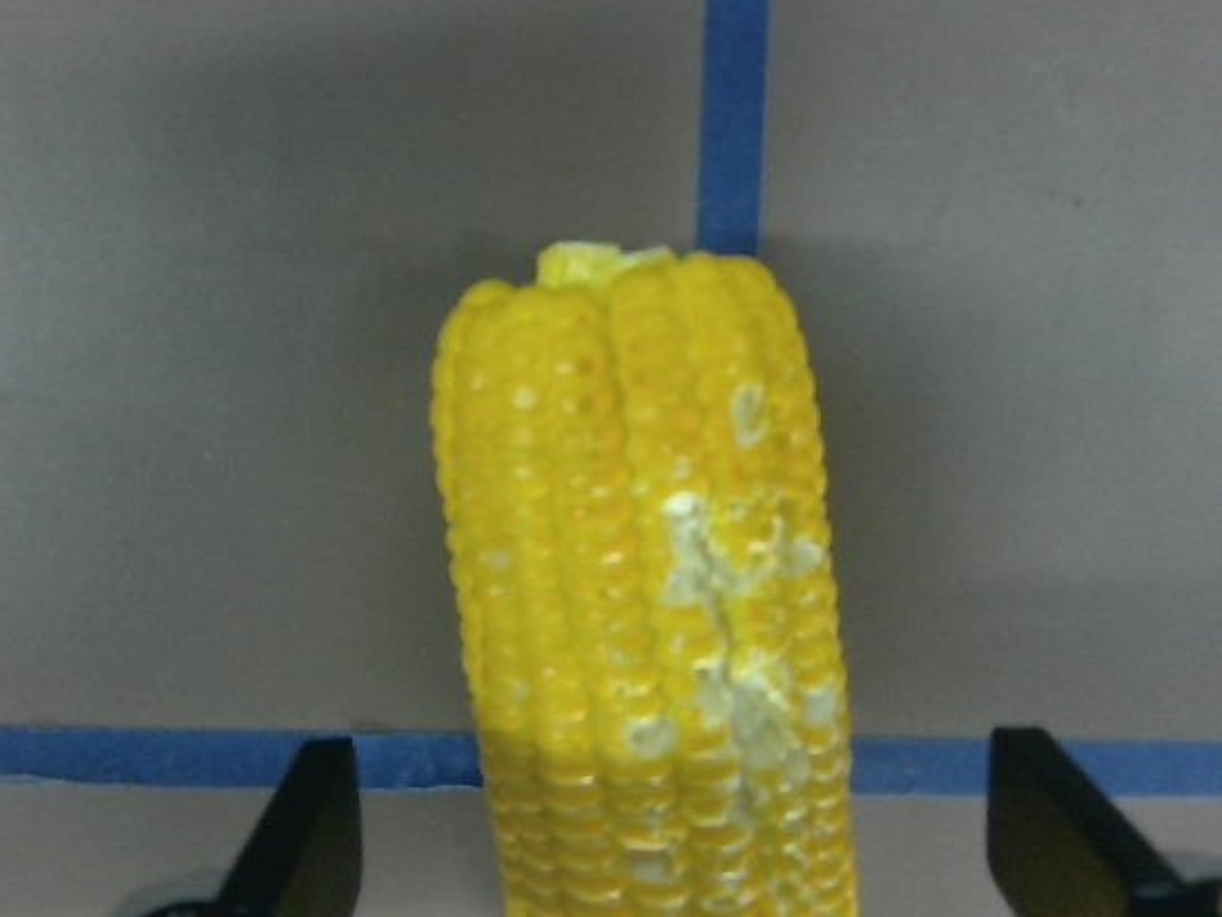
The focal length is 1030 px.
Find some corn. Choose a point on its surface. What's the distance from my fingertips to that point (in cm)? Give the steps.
Where the fingertips would meet: pixel (666, 756), depth ≈ 16.0 cm
Corn: pixel (632, 480), depth ≈ 13.3 cm
Ahead = object depth - fingertip depth = 13.3 - 16.0 = -2.7 cm
Right of the fingertips ≈ -0.6 cm
Down from the fingertips ≈ -4.5 cm
Distance = √(ahead² + right² + down²) = √((-2.7)² + (-0.6)² + (-4.5)²) = 5.3 cm
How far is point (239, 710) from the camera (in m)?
0.17
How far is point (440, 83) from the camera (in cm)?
16.1
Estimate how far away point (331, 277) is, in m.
0.16
